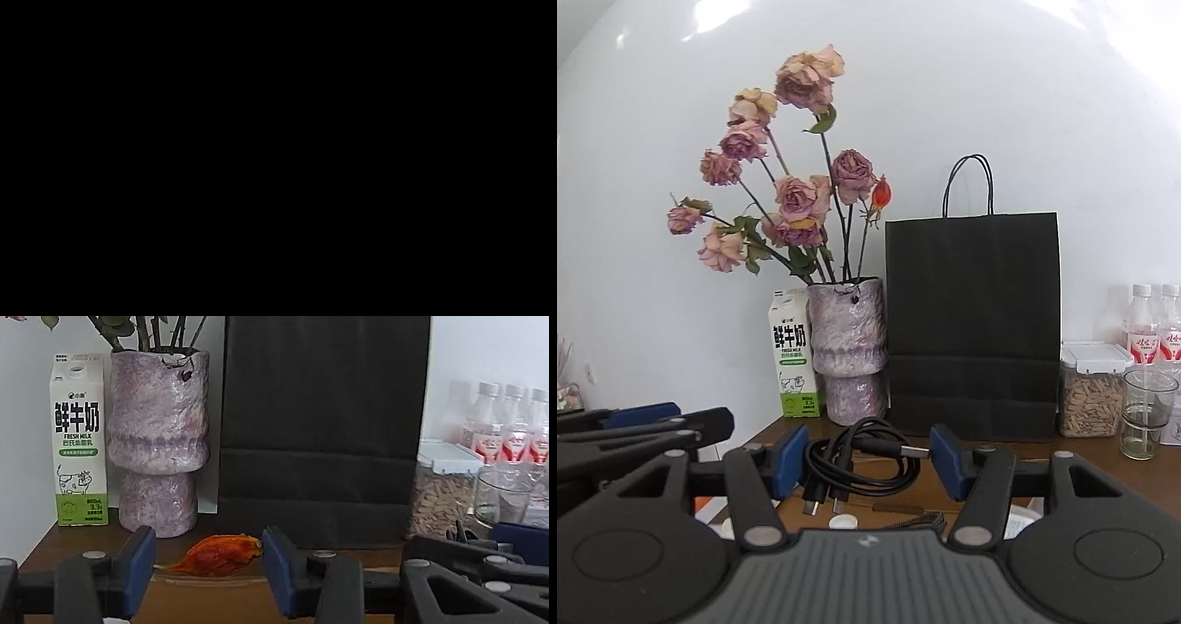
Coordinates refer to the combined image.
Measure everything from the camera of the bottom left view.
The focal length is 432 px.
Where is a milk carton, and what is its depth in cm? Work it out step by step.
Location: (80, 442)
Edges: (75, 353), (81, 525)
Span in the image = sqrt((81 - 75)^2 + (525 - 353)^2) = 172 px
Real span ≈ 23.6 cm
Distance = focal length * real span / span in the image = 432 * 23.6 / 172 = 59.3 cm
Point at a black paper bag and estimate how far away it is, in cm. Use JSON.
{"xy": [324, 414], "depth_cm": 51.6}
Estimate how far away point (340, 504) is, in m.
0.533
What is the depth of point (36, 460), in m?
0.663
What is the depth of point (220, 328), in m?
0.585
